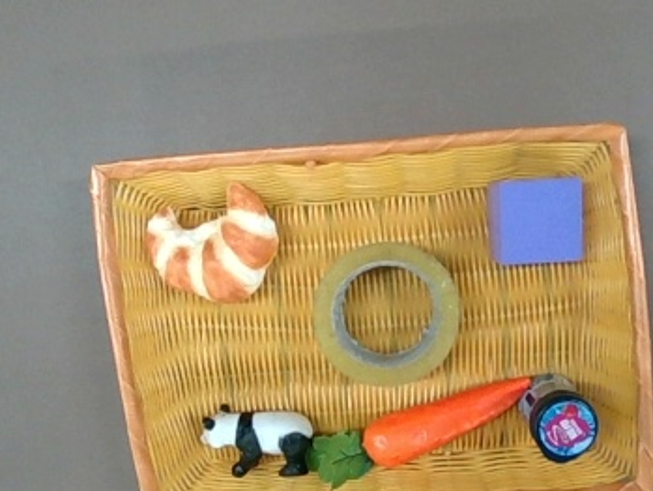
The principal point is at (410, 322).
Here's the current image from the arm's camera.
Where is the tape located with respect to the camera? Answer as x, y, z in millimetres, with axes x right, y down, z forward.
[-23, 36, 560]
